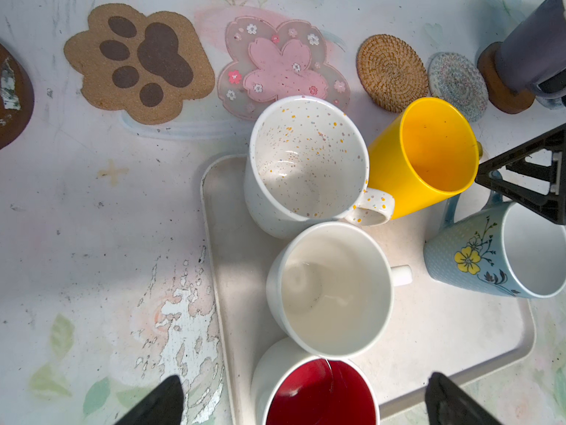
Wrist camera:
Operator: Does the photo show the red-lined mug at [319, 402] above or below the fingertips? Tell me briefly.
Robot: In the photo, the red-lined mug at [319, 402] is below the fingertips.
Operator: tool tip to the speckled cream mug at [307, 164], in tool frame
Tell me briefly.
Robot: It needs 0.3 cm right, 3.2 cm up and 19.8 cm forward.
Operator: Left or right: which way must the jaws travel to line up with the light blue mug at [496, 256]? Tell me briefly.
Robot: Looks like right.
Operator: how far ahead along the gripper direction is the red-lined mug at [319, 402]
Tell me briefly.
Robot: 8.1 cm forward.
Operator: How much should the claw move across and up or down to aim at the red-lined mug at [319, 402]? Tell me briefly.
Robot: It needs 1.3 cm right and 15.3 cm down.
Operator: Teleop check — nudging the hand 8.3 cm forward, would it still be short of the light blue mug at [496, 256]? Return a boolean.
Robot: True
